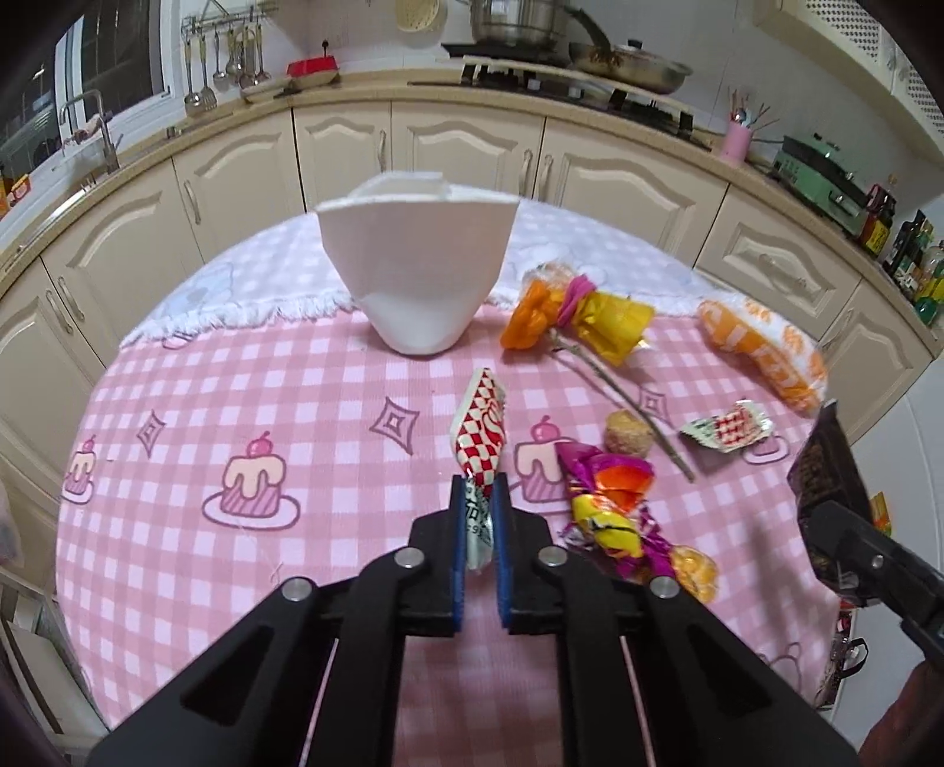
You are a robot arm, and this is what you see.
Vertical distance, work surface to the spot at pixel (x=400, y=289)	0.038 m.
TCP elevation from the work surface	0.026 m.
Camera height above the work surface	0.151 m.
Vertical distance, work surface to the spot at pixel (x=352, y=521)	0.000 m.
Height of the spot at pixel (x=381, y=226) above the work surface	0.072 m.
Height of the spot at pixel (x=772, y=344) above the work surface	0.036 m.
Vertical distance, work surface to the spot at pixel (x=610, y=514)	0.032 m.
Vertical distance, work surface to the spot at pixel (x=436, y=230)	0.069 m.
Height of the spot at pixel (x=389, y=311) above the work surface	0.026 m.
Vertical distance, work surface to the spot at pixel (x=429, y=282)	0.042 m.
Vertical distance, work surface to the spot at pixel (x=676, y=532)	0.000 m.
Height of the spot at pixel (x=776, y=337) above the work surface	0.041 m.
